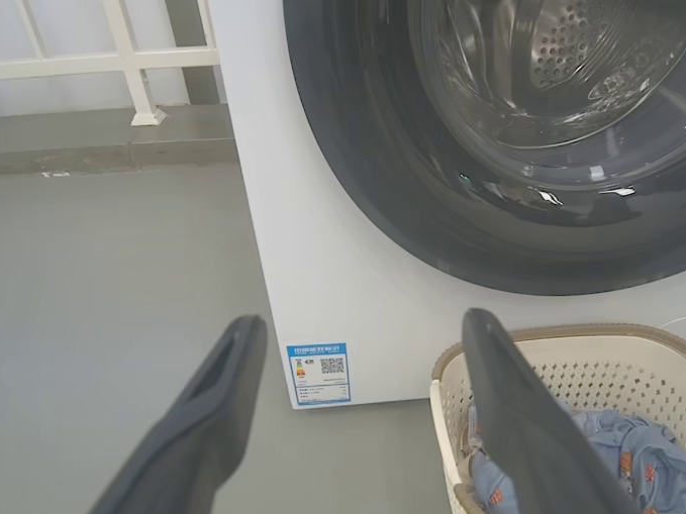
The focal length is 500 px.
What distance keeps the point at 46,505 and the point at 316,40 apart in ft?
1.82

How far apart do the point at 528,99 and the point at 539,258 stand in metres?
0.14

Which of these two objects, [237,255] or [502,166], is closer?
[502,166]

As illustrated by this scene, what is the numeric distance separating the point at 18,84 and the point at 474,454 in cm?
128.5

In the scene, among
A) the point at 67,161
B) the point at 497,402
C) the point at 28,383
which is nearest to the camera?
the point at 497,402

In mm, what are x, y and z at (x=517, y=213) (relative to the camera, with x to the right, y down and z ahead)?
(145, -36, 412)

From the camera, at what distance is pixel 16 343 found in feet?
2.46

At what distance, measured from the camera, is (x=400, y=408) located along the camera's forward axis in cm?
61.8

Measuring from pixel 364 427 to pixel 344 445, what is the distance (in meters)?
0.03

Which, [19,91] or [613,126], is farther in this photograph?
[19,91]

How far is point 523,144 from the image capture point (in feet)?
1.47

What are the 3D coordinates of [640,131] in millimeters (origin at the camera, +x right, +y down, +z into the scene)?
(272, -115, 438)

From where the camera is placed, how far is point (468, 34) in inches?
15.45

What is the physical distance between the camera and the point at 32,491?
56.4 centimetres

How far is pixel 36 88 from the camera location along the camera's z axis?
3.943 ft

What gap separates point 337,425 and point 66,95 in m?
1.07

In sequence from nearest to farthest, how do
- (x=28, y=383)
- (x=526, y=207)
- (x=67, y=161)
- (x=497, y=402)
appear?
1. (x=497, y=402)
2. (x=526, y=207)
3. (x=28, y=383)
4. (x=67, y=161)

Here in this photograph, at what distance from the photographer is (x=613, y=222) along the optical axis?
41.5 centimetres

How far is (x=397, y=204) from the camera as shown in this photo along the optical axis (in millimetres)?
400

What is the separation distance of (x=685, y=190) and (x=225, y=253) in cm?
69.6

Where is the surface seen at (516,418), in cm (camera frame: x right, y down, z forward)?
(2.8, 2.6, 8.0)

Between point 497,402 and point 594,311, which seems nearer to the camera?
point 497,402

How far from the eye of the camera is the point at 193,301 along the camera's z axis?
799 mm
